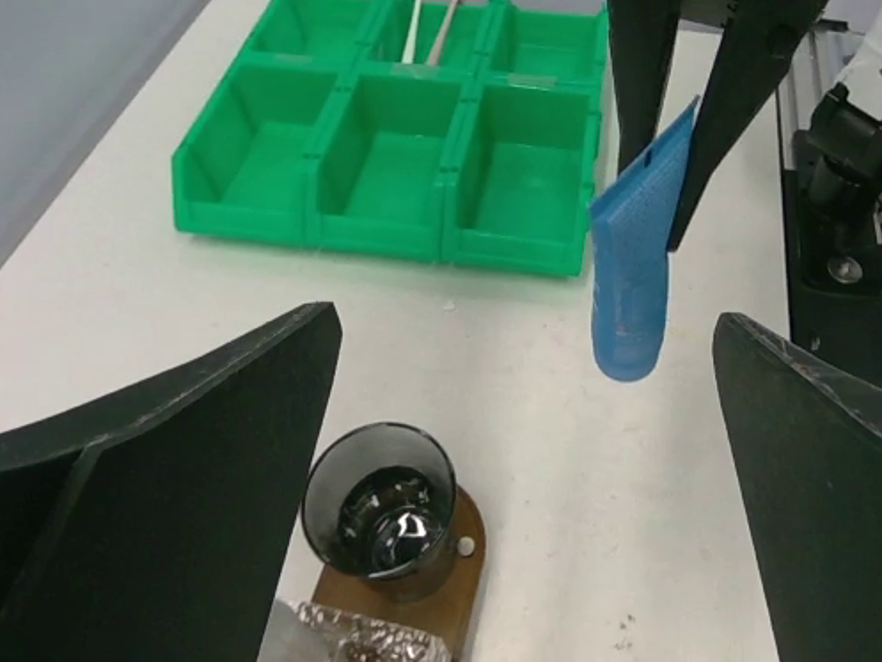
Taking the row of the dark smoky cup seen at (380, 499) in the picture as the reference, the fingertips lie above it.
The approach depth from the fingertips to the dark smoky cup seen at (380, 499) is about 65 millimeters.
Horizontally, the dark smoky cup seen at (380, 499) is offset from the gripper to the left.
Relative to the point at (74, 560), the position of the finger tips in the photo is higher.
